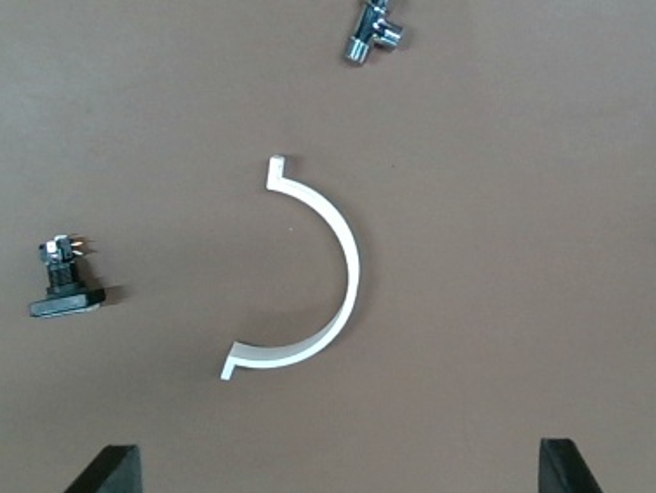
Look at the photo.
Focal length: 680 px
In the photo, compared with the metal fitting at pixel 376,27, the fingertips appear lower.
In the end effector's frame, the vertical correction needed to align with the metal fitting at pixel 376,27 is 166 millimetres up.
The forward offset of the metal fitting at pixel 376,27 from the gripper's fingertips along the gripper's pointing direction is 374 millimetres.
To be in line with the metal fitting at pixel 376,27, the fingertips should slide 2 millimetres to the right.
